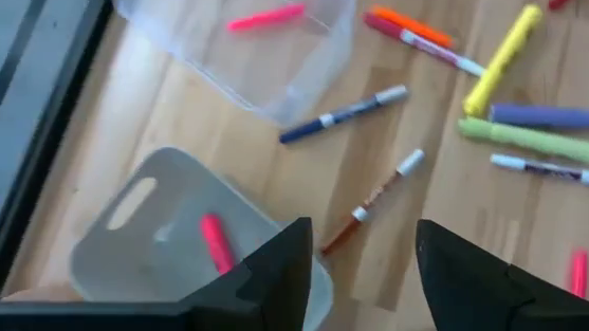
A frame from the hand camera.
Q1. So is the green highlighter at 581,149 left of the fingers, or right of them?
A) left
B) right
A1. B)

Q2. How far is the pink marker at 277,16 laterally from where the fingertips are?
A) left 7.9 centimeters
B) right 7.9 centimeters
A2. A)

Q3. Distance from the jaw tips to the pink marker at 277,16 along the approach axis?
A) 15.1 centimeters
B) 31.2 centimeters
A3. B)

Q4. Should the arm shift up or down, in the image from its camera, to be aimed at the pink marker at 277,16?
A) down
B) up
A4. B)

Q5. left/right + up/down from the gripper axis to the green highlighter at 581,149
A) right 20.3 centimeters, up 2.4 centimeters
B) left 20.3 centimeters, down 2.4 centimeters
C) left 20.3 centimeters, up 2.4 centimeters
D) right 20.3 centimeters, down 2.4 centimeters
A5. D)

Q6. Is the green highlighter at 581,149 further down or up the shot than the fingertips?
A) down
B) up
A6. B)

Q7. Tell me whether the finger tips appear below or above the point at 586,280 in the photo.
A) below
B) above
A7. B)

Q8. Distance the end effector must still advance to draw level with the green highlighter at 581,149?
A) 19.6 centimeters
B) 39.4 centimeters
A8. A)

